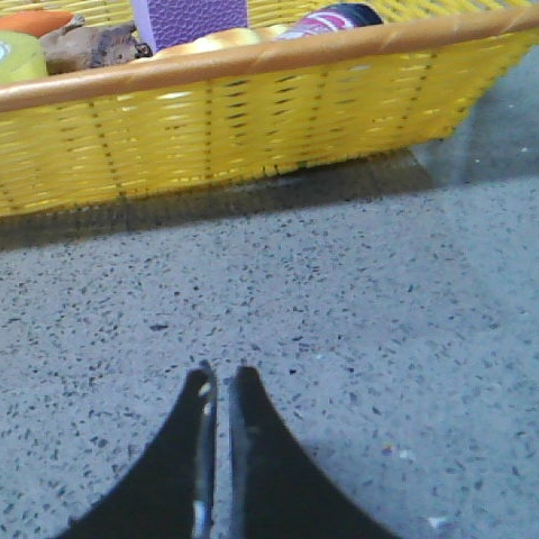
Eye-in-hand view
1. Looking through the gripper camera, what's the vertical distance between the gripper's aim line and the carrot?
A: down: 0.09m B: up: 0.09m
B
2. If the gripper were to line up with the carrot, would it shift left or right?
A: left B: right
A
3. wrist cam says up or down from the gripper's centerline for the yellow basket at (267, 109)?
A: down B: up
B
